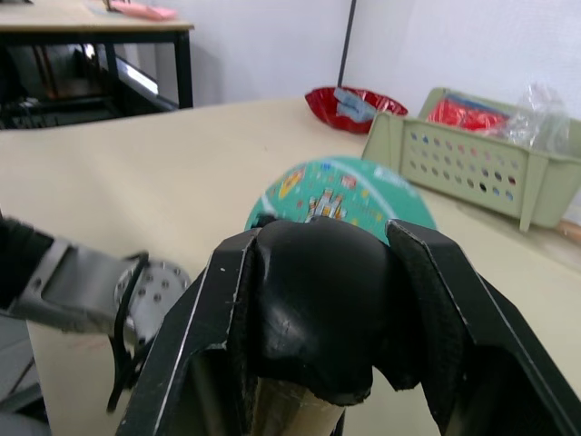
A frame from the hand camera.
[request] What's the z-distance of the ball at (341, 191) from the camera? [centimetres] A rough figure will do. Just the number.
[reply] 27
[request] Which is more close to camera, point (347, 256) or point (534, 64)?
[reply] point (347, 256)
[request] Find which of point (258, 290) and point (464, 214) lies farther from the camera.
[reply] point (464, 214)
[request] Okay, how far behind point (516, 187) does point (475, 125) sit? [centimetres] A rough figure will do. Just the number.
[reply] 14
